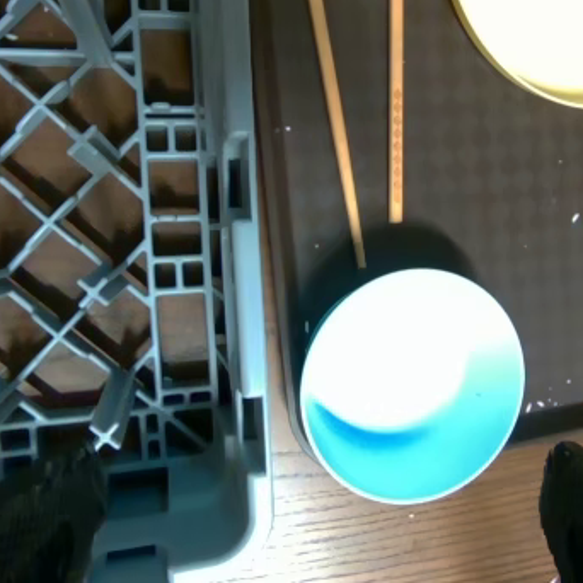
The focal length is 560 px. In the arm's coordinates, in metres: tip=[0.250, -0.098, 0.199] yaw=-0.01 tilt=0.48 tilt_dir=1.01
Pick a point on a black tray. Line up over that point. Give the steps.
Black tray: at (522, 162)
Spot straight below the gripper: (232, 350)
Offset right in the picture ≈ 0.182 m
Offset up in the picture ≈ 0.091 m
Picture right, in the arm's axes = (cos(yaw), sin(yaw)) = (cos(-0.01), sin(-0.01)) = (1.000, -0.010)
Picture up, in the arm's axes = (-sin(yaw), cos(yaw)) = (0.010, 1.000)
Move = offset right × picture right + offset up × picture up = 0.182 × (1.000, -0.010) + 0.091 × (0.010, 1.000) = (0.183, 0.089) m
Target = tip + move = (0.250, -0.098) + (0.183, 0.089) = (0.433, -0.009) m
Distance to move = √(0.183² + 0.089²) = 0.203 m
Lined up already (within 0.02 m)? 0.203 ≥ 0.02, so no
